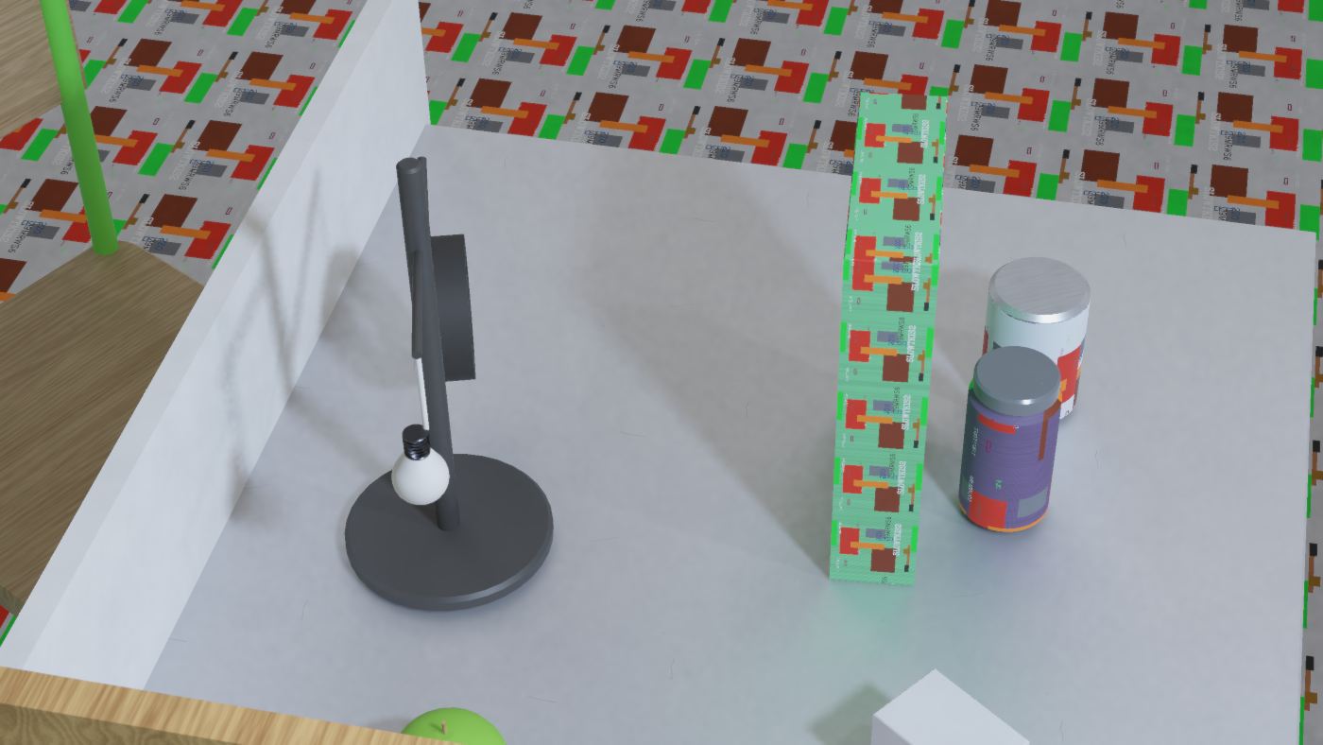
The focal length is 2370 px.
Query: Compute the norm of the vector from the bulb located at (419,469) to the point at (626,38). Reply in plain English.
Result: The bulb located at (419,469) and the point at (626,38) sit about 7.9 ft from each other.
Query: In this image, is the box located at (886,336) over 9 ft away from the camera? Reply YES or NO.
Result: NO
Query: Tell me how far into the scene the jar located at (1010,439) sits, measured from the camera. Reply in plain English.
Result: In this image, the depth of the jar located at (1010,439) is roughly 5.4 ft.
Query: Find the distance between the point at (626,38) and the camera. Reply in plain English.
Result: Measured from the camera, the point at (626,38) is 12.5 ft away.
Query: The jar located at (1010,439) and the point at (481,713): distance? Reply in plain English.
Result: The estimated distance from the point at (481,713) to the jar located at (1010,439) is 1.3 ft.
